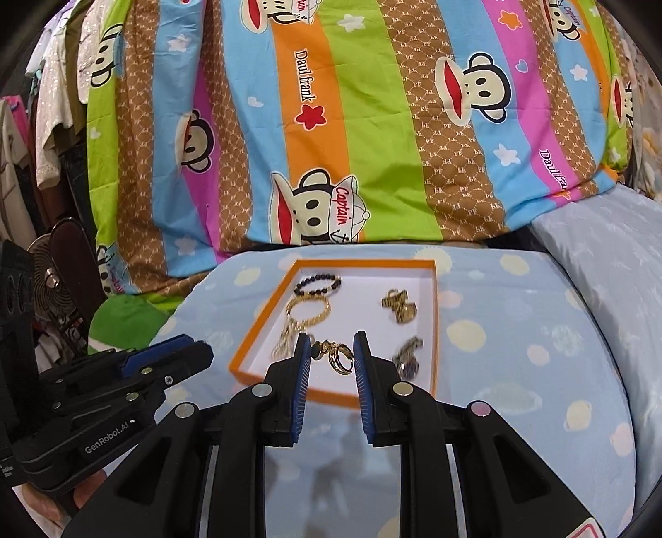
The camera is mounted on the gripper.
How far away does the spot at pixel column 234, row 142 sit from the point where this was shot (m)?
0.558 m
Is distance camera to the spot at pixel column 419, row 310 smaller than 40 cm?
Yep
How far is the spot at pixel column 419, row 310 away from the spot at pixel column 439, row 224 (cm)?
24.4 cm
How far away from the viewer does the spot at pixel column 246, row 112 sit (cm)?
47.8 cm
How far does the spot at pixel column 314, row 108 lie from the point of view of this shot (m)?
0.488 m
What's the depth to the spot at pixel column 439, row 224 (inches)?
18.4 in
